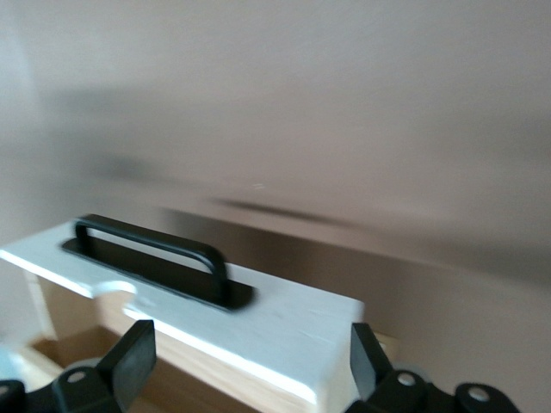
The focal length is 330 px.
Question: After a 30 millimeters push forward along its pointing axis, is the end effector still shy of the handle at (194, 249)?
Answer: Yes

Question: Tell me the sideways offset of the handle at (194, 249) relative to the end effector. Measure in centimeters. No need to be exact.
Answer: Left by 4 centimeters

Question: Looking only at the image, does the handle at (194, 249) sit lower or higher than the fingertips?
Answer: Higher

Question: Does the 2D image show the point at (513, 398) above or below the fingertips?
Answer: Below

